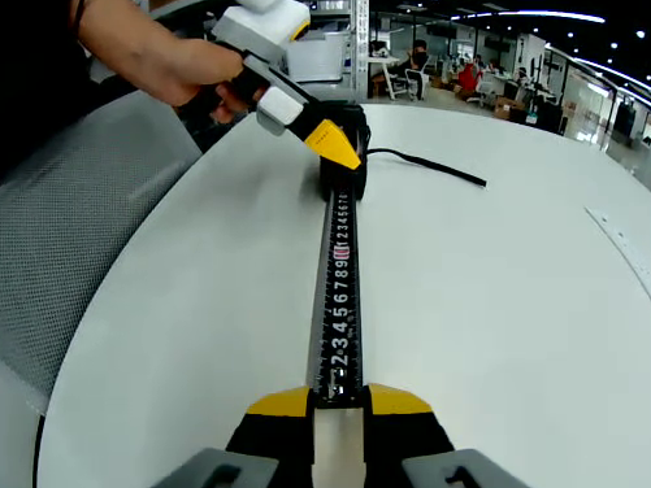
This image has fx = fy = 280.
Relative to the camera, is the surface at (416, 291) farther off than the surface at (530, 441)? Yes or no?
Yes.

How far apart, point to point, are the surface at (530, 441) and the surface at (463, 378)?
The estimated distance from the surface at (463, 378) to the surface at (530, 441) is 6.2 centimeters.

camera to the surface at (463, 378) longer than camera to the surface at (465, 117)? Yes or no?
No.

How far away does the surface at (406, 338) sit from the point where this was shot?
The camera sees the surface at (406, 338) at a depth of 15.3 centimeters.

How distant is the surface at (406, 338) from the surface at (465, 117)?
The direct distance between the surface at (465, 117) and the surface at (406, 338) works out to 61.6 centimeters.

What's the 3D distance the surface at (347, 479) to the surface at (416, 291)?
distance from the surface at (347, 479) to the surface at (416, 291) is roughly 12.8 centimeters

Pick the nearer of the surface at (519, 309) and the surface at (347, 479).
The nearer to the camera, of the surface at (519, 309) and the surface at (347, 479), is the surface at (347, 479).

